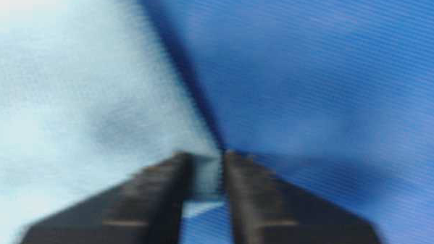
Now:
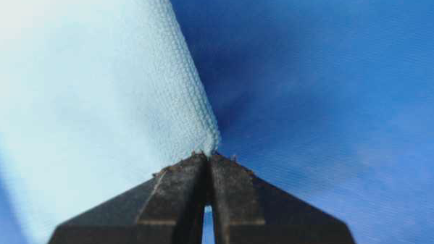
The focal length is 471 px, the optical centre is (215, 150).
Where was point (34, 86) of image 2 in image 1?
out of view
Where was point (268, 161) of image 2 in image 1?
[301, 131]
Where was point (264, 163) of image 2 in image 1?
[294, 135]
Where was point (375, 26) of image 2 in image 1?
out of view
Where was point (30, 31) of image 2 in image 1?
out of view
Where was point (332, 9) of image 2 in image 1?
out of view
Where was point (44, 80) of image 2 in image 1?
out of view
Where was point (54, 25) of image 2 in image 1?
out of view
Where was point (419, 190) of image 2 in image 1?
out of view
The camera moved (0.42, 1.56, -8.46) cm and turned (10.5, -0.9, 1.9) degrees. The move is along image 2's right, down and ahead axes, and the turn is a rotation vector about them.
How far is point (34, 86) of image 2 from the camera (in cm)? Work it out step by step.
In image 1: out of view, so can't triangulate
Depth by eye ≈ 22.4 cm
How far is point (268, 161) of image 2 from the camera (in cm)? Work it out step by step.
In image 1: (301, 131)
Lens distortion: small
Corrected for the turn = (301, 131) rotated by (-10.5, 0.9, -1.9) degrees = (310, 215)
Parallax in y = 215 − 161 = 54 px
Pixels from centre = 215 − 150 = 65 px
Depth = (focal length × move down − pixels from centre × move ahead) / parallax = (471 × 1.56 − 65 × (-8.46)) / 54 = (734.76 − (-549.9)) / 54 = 1284.66 / 54 = 23.8 cm
